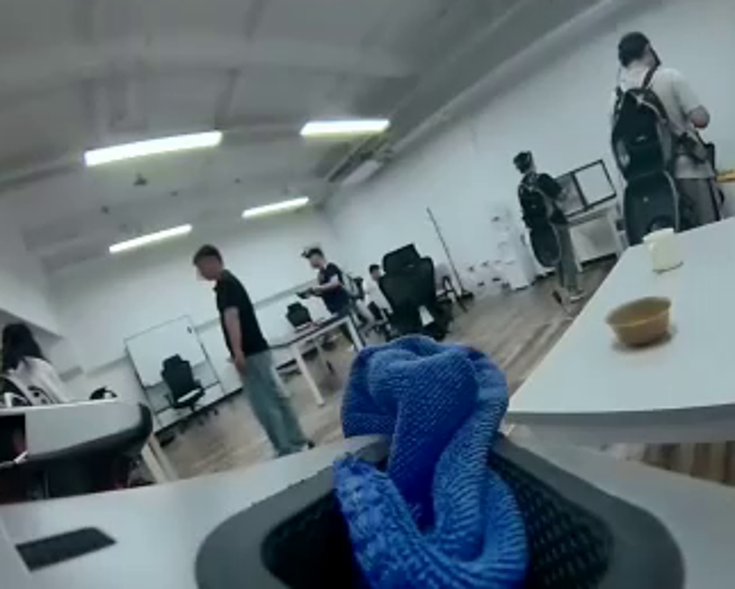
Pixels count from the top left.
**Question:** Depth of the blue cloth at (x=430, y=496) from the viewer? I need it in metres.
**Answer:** 0.086m

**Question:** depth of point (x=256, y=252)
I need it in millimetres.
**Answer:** 6044mm

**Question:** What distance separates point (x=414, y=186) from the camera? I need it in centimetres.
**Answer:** 544.1cm

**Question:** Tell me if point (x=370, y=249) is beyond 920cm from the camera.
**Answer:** no

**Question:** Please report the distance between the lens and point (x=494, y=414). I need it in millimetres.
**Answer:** 96mm

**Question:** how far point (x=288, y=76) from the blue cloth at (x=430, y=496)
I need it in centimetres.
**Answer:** 445.2cm

